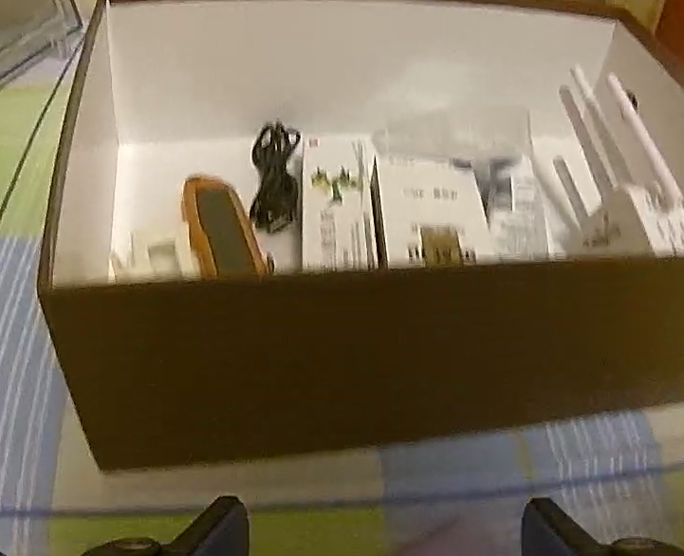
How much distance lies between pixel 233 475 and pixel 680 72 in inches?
13.37

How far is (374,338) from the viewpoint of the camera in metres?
0.25

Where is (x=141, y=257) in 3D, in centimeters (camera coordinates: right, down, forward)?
(-10.2, -1.1, 35.0)

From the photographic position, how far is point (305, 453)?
0.996ft

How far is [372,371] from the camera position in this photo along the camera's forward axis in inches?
10.35

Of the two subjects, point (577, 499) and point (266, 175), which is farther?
point (266, 175)

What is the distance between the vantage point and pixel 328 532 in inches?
11.08

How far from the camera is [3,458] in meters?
0.28

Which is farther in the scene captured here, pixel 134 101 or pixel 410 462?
pixel 134 101

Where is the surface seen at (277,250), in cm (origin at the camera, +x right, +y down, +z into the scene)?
(-3.6, -1.6, 38.9)

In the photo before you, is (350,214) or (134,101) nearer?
(350,214)

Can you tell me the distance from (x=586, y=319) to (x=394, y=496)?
0.370 ft

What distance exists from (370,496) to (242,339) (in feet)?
0.35

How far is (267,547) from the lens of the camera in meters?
0.27

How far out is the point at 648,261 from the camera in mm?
243

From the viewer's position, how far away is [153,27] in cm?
38.9

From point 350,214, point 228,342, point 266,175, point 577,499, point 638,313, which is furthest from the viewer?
point 266,175

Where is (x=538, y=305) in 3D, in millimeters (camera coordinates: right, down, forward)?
(71, 10, 250)

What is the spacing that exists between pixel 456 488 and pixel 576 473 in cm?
6.1

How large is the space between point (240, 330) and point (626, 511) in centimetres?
20.1

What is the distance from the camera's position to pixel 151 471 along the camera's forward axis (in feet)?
0.96

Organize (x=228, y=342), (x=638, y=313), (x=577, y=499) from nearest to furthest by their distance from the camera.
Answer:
(x=228, y=342) → (x=638, y=313) → (x=577, y=499)

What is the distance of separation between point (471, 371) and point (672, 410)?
144mm
